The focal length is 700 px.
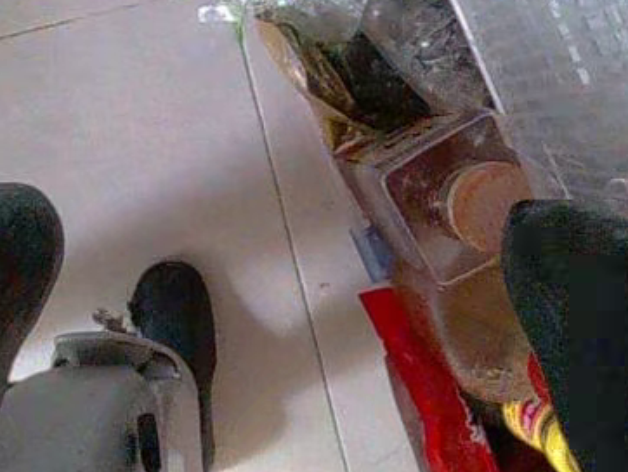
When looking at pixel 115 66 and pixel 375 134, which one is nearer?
pixel 375 134

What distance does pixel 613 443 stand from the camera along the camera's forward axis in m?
0.084

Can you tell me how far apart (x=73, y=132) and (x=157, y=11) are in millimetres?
133

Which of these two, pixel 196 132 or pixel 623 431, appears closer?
pixel 623 431

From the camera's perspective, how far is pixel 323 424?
26.32 inches

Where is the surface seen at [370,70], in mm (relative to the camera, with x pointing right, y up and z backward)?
(31, 93, -392)

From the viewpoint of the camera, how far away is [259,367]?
659 mm

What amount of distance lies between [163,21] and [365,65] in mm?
283

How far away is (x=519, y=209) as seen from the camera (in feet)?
0.352

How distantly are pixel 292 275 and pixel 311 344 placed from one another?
6.6cm

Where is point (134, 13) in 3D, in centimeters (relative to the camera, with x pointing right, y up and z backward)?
(-16.0, 19.8, -59.9)

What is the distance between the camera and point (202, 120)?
2.048ft

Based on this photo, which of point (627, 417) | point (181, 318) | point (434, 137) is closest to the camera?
point (627, 417)

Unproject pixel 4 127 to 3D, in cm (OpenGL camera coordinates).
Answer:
(-28.0, 9.7, -60.4)

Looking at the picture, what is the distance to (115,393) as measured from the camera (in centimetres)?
27.5

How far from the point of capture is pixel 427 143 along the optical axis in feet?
1.142

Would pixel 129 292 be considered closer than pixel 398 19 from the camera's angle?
No

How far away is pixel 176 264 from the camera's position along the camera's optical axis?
0.637m

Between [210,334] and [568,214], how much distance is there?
0.557m

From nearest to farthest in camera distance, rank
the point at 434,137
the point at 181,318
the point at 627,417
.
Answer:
1. the point at 627,417
2. the point at 434,137
3. the point at 181,318

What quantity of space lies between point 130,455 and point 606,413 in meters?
0.197

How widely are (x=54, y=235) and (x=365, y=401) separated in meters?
0.592

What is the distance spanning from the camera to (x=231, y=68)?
0.618 metres
